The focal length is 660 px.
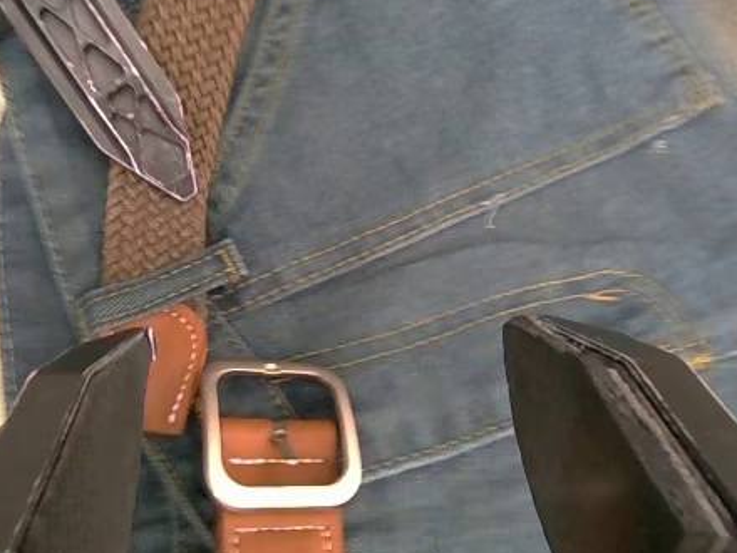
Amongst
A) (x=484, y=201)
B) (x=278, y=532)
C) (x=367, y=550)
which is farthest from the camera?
(x=484, y=201)

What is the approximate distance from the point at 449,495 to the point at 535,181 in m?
0.106

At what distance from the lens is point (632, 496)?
0.223 feet

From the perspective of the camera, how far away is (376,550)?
6.90 inches

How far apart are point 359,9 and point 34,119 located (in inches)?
4.68

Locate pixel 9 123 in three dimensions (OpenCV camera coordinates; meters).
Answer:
(-0.115, -0.049, 0.203)

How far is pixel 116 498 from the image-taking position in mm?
80

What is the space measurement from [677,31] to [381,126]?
12.9cm

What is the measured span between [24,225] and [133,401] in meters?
0.131

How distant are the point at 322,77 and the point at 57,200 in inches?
3.76

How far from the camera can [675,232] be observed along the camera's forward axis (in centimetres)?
22.8

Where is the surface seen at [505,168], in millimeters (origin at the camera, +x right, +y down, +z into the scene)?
(45, -36, 226)

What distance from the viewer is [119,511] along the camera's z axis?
0.082 meters

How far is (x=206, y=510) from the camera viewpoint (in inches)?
6.17

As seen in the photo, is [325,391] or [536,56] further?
[536,56]

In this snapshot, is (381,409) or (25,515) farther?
(381,409)

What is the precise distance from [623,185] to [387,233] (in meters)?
0.085

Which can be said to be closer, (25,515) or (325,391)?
(25,515)

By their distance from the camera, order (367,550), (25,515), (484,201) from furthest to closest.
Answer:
(484,201), (367,550), (25,515)

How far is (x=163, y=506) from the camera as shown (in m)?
0.159

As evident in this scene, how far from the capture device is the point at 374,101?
0.227 meters

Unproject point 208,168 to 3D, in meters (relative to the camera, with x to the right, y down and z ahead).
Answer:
(-0.047, -0.032, 0.192)

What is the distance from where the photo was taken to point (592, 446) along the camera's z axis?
75 millimetres
